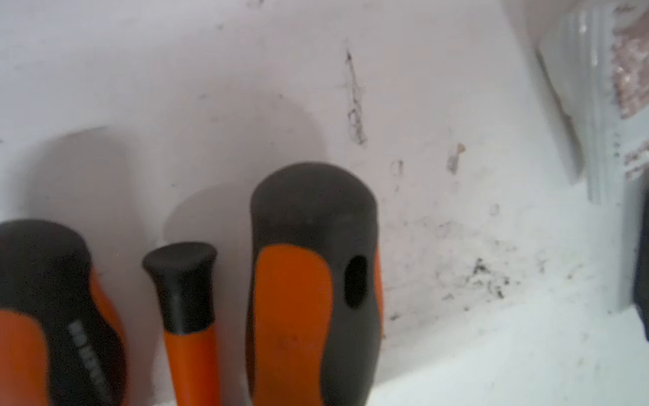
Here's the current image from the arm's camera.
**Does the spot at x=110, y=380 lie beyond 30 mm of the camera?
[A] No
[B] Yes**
B

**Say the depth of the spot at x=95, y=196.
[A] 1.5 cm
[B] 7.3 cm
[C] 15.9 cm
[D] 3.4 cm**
B

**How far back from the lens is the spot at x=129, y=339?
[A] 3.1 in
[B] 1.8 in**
A

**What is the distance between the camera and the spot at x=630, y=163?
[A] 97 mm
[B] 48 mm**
A

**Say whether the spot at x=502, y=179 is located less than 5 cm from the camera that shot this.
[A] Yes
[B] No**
B

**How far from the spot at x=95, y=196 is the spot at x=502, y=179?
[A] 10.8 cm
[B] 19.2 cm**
A

